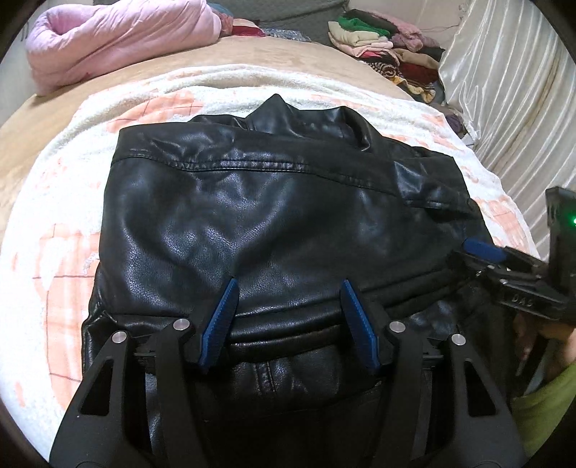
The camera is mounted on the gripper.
[request] Tell me how far into the scene the point at (194, 161) sits, measured from the camera.
A) 22.7 cm
B) 14.5 cm
[reply] B
[request] Between the point at (250, 53) and the point at (119, 243), how far is it?
A) 44.1 cm
B) 81.5 cm
[reply] B
[request] I need to know which is nearer the camera, the point at (324, 288) or the point at (350, 247).
A) the point at (350, 247)
B) the point at (324, 288)
[reply] B
[request] Check whether the point at (265, 405) lies at a greater depth than the point at (250, 53).
A) Yes
B) No
[reply] B
[request] Distance of the point at (278, 351) from camera < 20 cm?
A) No
B) Yes
[reply] B
[request] So how far is the point at (194, 161) from the point at (265, 405)?
A) 31.5 cm
B) 60.5 cm
C) 16.4 cm
[reply] C
[request] Quick check: how far is the point at (350, 247) from the point at (278, 351)?
A) 3.7 cm
B) 8.0 cm
[reply] B
